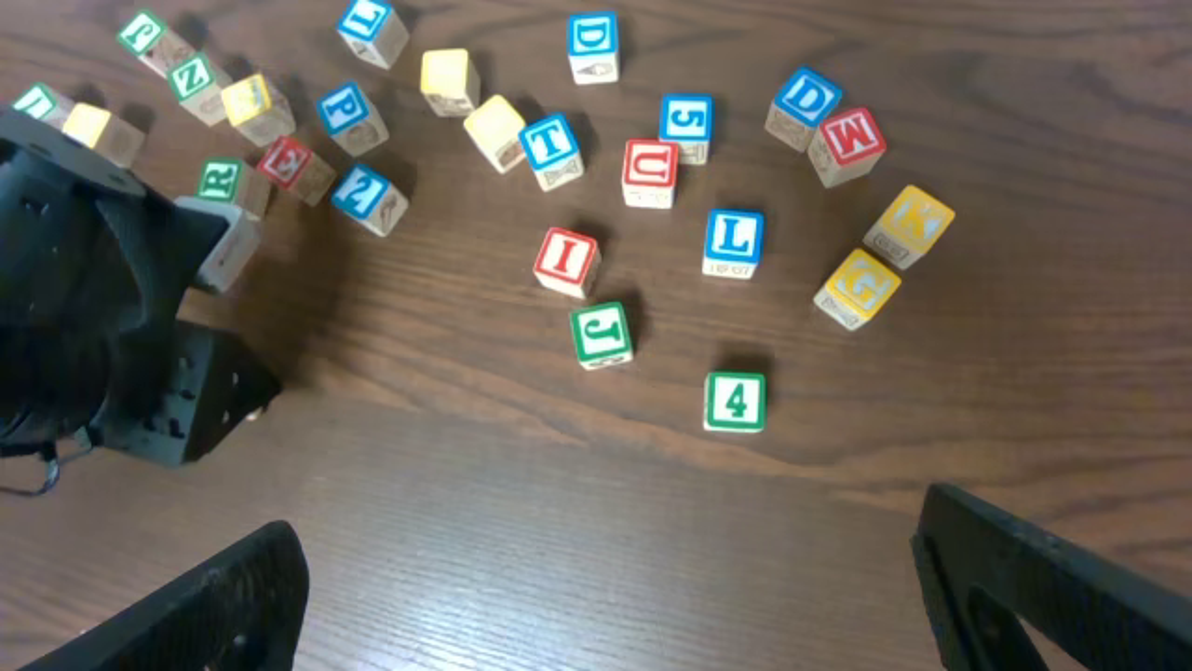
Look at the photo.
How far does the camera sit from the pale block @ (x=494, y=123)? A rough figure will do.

15 inches

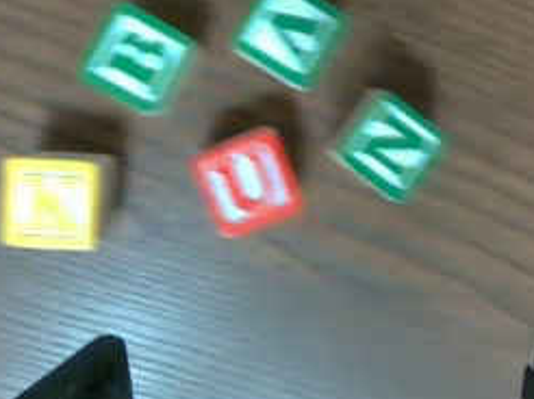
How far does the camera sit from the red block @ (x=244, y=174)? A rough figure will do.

10 inches

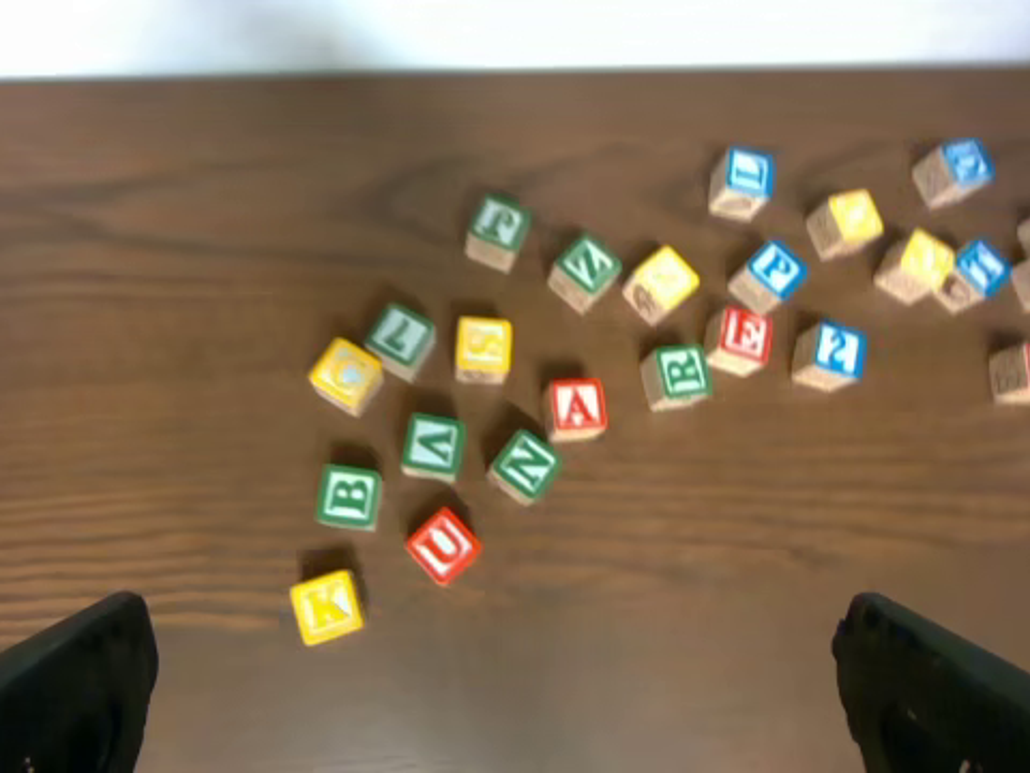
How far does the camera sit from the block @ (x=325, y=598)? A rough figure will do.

14 inches

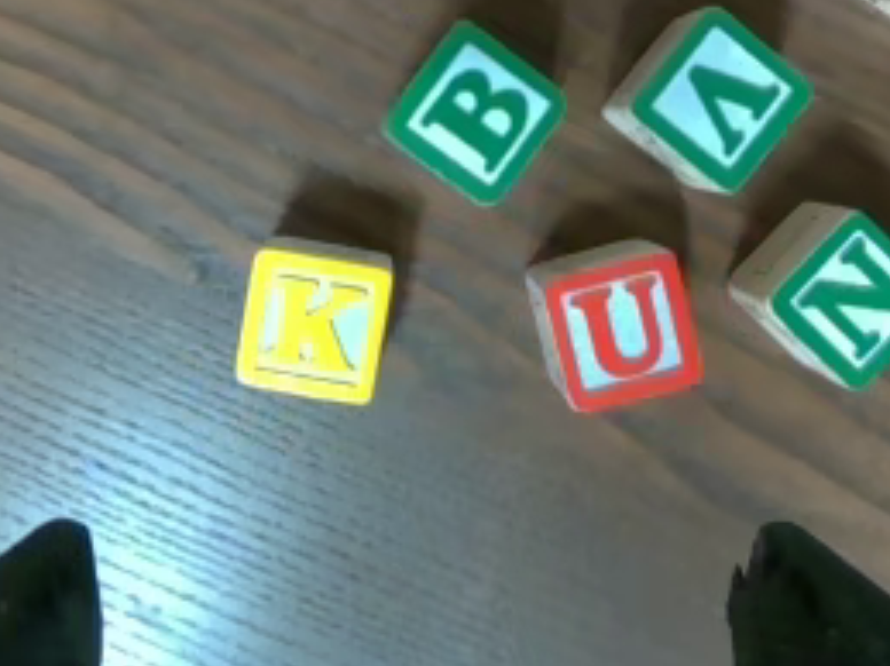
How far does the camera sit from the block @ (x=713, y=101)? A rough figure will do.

9 inches

